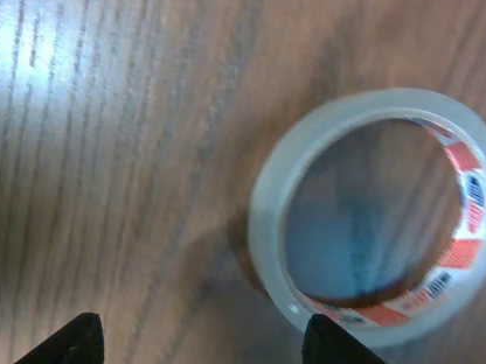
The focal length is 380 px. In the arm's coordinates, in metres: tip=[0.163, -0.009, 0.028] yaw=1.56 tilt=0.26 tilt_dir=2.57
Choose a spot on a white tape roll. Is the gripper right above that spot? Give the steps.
White tape roll: pixel (388, 323)
Going straight down, the gripper lands at: (180, 265)
Offset right in the image ≈ 0.077 m
Offset up in the image ≈ -0.021 m
Image right, in the arm's axes = (cos(yaw), sin(yaw)) = (cos(1.56), sin(1.56)) = (0.011, 1.000)
Image up, in the arm's axes = (-sin(yaw), cos(yaw)) = (-1.000, 0.011)
Move = offset right × image right + offset up × image up = 0.077 × (0.011, 1.000) + (-0.021) × (-1.000, 0.011) = (0.022, 0.077) m
Goal = tip + move = (0.163, -0.009) + (0.022, 0.077) = (0.185, 0.068) m
Length of the move = √(0.022² + 0.077²) = 0.080 m
Lined up (within 0.02 m)? 0.080 ≥ 0.02, so no
